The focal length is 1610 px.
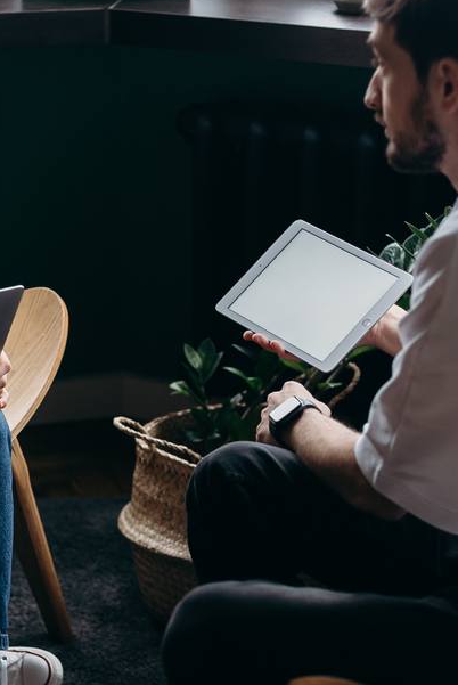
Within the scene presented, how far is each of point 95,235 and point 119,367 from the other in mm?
268

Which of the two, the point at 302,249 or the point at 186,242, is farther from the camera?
the point at 186,242

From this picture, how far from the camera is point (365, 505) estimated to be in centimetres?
151

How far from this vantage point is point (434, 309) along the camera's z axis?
1.36 m

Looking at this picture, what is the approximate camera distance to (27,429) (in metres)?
3.09

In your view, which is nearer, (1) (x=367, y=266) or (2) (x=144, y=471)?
(1) (x=367, y=266)

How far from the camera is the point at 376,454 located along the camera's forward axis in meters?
1.44

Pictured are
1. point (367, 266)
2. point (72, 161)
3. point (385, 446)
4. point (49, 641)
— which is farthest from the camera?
point (72, 161)

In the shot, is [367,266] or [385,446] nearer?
[385,446]

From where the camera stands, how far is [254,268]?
1912 millimetres

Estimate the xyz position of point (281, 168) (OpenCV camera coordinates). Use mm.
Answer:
(89, -294, 2755)

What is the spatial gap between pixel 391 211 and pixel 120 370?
71 centimetres

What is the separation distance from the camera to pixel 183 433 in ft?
8.07

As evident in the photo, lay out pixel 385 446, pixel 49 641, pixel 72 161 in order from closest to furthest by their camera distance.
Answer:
1. pixel 385 446
2. pixel 49 641
3. pixel 72 161

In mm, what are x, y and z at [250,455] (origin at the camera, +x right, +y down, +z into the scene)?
(22, 120, 1722)

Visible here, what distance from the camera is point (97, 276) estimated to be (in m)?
3.09

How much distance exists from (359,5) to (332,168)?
0.87 feet

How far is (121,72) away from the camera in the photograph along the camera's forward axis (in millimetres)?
2978

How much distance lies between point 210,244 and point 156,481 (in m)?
0.60

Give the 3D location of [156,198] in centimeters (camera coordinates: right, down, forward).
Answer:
(-13, -27, 301)

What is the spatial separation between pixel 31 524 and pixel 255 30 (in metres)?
0.91

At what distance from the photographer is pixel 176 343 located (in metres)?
3.08

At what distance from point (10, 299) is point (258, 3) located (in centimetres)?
109
